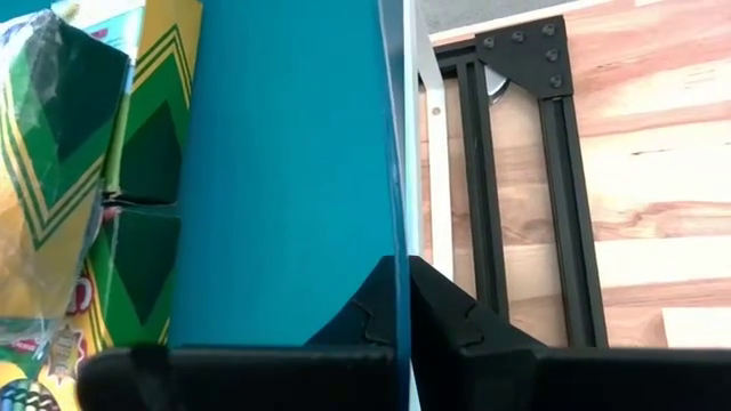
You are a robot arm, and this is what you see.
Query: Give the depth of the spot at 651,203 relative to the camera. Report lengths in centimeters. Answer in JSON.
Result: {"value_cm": 24.4}
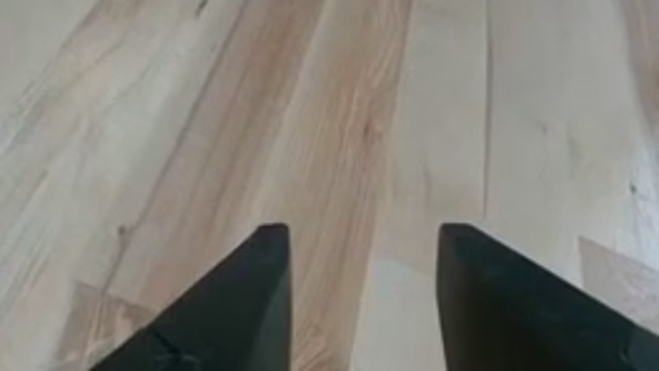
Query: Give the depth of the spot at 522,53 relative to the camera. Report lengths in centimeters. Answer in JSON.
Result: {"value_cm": 43.6}
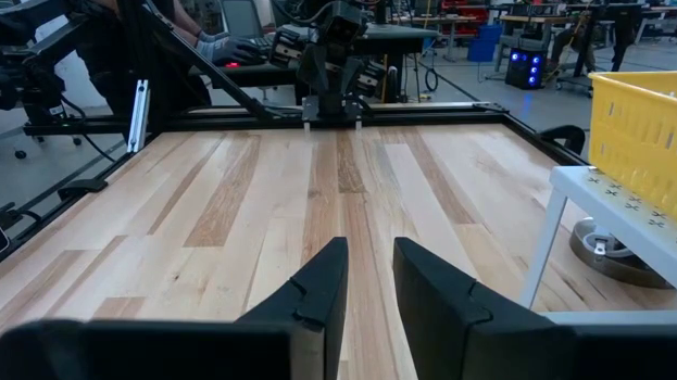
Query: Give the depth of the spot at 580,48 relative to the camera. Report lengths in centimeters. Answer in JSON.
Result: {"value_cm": 412.6}
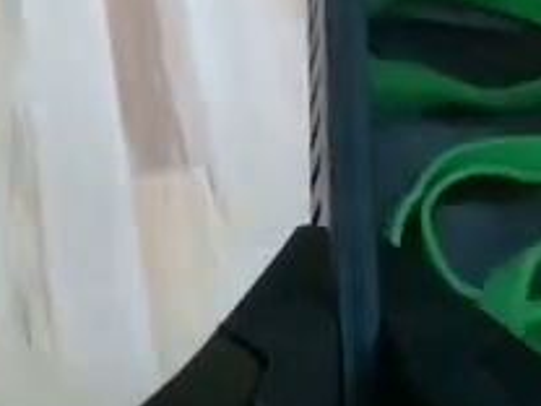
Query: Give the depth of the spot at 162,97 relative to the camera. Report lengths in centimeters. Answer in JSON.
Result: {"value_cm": 43.2}
